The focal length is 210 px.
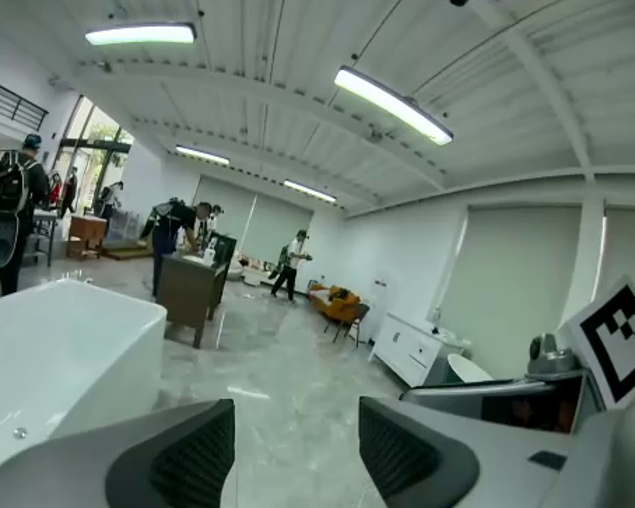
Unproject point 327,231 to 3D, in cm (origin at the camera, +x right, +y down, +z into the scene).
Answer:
(27.0, -57.6, 548.4)

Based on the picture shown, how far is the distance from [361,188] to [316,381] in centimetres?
386.8

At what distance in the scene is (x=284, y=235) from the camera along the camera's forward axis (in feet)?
17.14

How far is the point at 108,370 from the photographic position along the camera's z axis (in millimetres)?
410

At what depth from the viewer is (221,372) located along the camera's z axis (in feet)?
4.55

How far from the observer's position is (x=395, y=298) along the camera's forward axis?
11.226 ft

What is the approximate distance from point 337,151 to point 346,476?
390.6 cm

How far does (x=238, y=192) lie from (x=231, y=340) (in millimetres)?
3927

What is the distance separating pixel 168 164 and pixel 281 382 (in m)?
5.61

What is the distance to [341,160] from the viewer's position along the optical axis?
11.931ft

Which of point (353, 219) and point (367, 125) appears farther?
point (353, 219)

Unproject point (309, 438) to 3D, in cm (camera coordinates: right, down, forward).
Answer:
(-2.9, 114.8, 101.4)

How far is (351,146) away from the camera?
3.13 meters

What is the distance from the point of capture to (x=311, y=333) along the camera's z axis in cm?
306.1

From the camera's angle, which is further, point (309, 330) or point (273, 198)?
point (273, 198)

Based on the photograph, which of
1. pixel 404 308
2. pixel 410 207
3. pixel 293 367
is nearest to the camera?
pixel 293 367

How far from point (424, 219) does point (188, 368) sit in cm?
383.4

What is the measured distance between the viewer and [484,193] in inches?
98.69

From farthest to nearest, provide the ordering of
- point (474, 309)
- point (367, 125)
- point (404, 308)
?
1. point (404, 308)
2. point (367, 125)
3. point (474, 309)

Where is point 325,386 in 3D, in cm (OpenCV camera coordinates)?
(8.8, 121.6, 170.2)

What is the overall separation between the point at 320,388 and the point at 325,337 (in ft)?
4.77

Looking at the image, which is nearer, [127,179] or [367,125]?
[367,125]

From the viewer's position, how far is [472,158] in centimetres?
230.2
